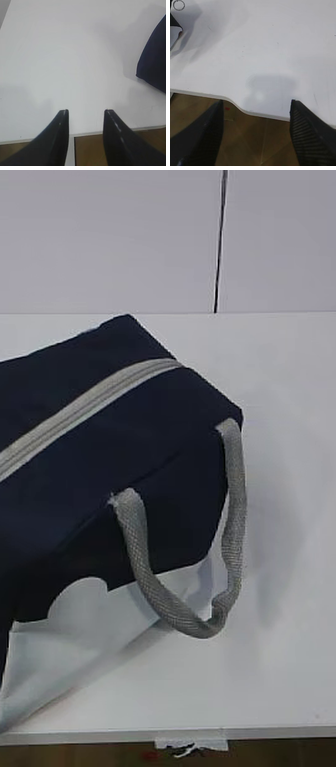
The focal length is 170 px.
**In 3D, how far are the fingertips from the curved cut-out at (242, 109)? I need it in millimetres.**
225 millimeters.

